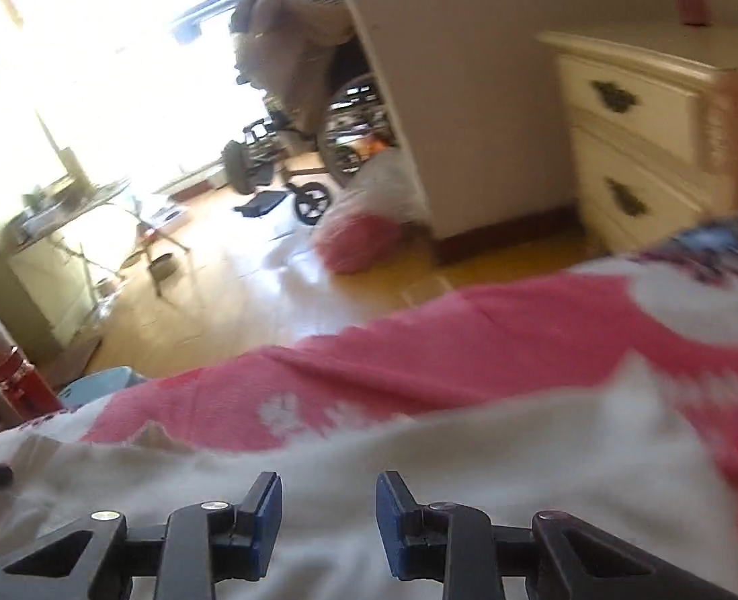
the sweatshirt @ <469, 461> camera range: 22 centimetres
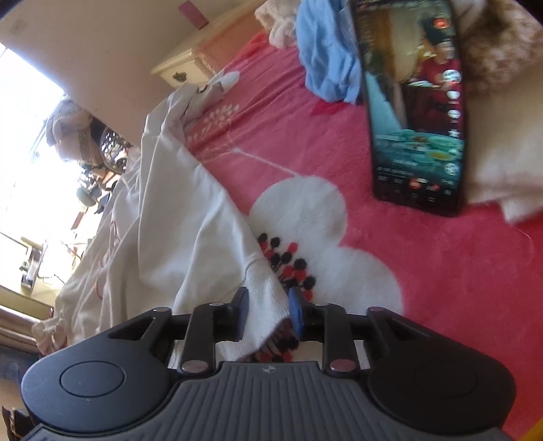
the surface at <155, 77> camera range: 109 centimetres
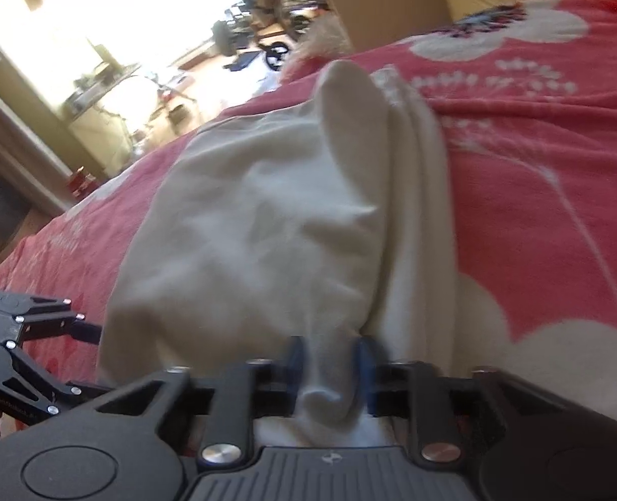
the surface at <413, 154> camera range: 23 centimetres
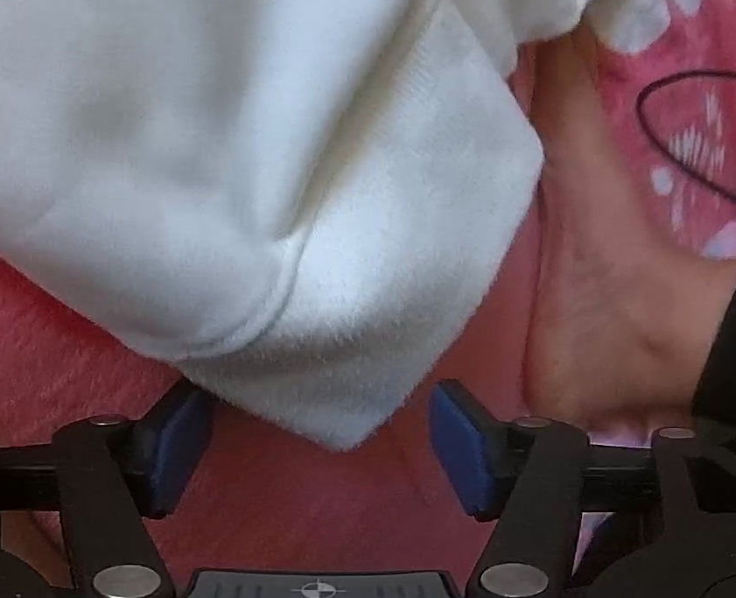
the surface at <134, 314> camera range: 12 centimetres
